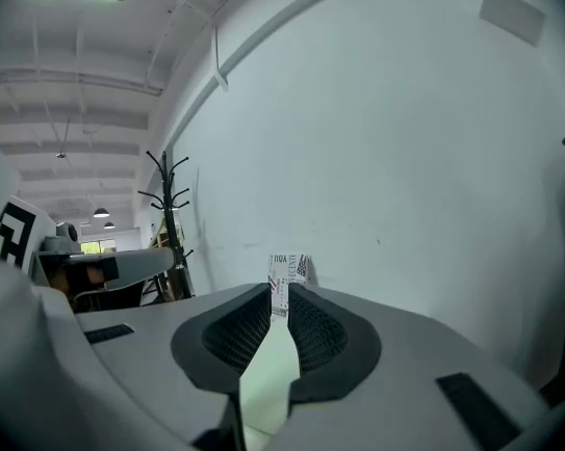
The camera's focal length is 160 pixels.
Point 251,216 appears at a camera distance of 72.8 cm.
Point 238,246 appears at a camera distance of 81.7 cm.
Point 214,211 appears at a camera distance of 91.9 cm.
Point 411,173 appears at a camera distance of 34.5 cm.
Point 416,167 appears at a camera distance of 33.4 cm.
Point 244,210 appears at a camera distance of 75.3 cm.
